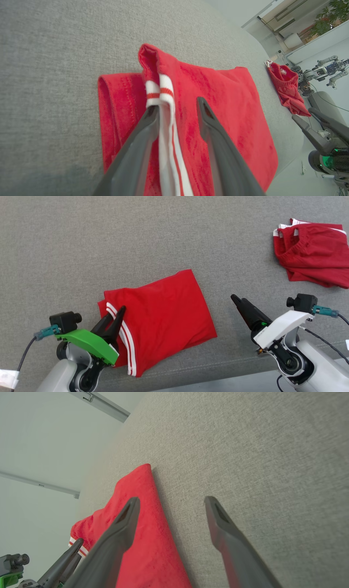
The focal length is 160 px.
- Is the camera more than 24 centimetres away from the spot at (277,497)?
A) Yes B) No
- B
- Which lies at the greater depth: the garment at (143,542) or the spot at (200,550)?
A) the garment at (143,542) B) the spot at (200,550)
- A
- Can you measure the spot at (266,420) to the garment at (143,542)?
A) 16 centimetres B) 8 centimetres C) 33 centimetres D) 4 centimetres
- A
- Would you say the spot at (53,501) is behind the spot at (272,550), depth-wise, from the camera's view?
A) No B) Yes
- B
